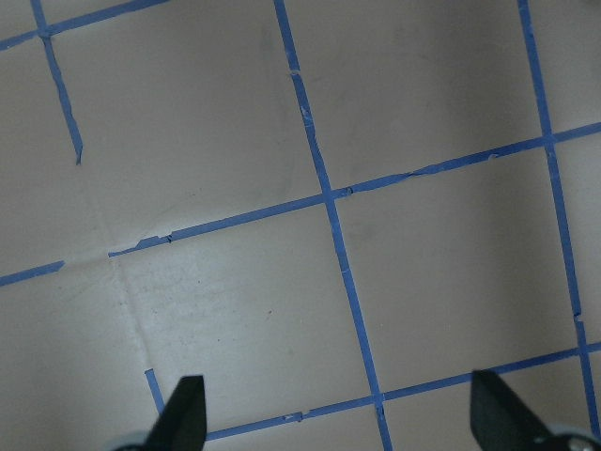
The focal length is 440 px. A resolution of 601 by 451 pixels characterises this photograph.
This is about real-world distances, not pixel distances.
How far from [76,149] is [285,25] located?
25.7 centimetres

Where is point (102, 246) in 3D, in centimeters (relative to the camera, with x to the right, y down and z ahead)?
(-22.0, 2.3, 48.2)

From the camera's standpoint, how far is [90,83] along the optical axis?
0.455 metres

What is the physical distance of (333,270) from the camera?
1.580 feet

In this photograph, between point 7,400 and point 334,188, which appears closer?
point 334,188

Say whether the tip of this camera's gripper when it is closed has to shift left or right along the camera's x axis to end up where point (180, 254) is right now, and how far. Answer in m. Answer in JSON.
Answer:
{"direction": "left", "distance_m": 0.146}

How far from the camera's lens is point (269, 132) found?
46.0cm

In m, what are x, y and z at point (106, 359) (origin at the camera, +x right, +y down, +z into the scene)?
(-0.225, 0.154, 0.501)

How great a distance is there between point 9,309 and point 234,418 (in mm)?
285

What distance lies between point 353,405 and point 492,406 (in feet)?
1.338

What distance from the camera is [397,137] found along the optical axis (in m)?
0.459

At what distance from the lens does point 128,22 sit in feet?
1.462

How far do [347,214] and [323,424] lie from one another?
0.248 m

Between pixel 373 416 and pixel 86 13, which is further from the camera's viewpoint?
pixel 373 416

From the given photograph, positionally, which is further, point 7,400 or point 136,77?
point 7,400

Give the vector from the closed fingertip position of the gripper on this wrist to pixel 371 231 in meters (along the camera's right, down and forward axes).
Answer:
(0.063, -0.051, 0.314)

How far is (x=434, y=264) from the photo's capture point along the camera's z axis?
47.9cm

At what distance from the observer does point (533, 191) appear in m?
0.465

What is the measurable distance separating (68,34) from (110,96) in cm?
7.4

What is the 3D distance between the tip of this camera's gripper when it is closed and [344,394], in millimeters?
371

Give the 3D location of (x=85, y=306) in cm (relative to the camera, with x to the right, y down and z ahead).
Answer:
(-24.4, 9.2, 49.2)

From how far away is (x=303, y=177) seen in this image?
467 mm

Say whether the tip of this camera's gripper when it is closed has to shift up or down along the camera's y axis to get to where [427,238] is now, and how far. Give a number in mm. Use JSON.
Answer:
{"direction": "up", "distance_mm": 44}

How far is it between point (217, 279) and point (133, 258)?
0.095 meters

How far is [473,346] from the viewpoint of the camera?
492 mm
